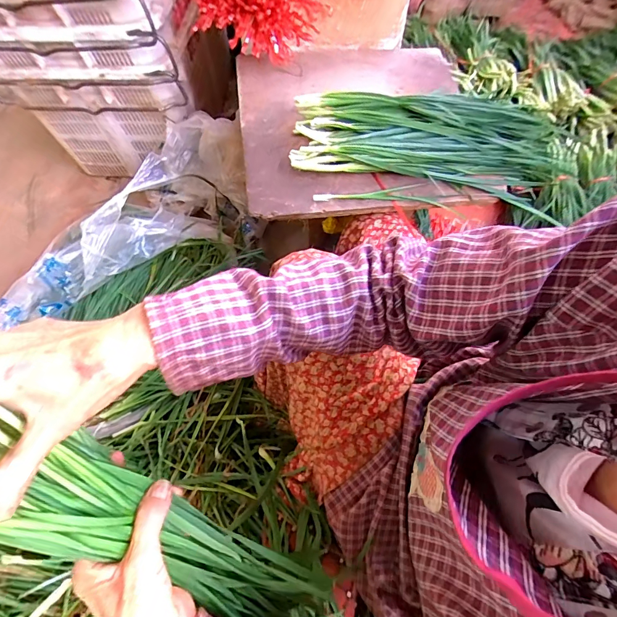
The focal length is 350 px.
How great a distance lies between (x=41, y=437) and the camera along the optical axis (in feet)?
0.702

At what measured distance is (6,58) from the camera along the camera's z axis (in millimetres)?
851

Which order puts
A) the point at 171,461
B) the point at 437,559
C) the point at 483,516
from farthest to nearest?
the point at 171,461 → the point at 437,559 → the point at 483,516

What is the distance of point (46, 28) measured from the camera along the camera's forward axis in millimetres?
786

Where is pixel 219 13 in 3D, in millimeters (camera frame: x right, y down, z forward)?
(-173, -571, 679)

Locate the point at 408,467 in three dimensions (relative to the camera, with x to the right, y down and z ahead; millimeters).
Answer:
(113, 180, 397)

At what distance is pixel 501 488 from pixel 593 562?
69mm

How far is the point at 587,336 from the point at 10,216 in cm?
146.7

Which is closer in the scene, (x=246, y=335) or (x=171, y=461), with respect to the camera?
(x=246, y=335)

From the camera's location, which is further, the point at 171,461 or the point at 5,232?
the point at 5,232

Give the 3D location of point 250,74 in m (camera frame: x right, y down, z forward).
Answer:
(-0.125, -0.508, 0.760)

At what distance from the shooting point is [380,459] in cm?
41.8

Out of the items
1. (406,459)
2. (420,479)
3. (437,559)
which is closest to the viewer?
(437,559)

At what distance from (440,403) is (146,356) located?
232mm

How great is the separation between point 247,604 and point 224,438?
36.2 centimetres

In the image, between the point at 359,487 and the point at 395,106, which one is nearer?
the point at 359,487

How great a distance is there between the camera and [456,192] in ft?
1.970

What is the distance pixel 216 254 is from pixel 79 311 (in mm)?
346

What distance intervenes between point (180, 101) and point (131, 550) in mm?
1025

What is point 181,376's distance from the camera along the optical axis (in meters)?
0.260

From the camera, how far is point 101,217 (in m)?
0.809

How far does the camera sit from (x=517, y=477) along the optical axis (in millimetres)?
243

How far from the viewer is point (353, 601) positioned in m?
0.463
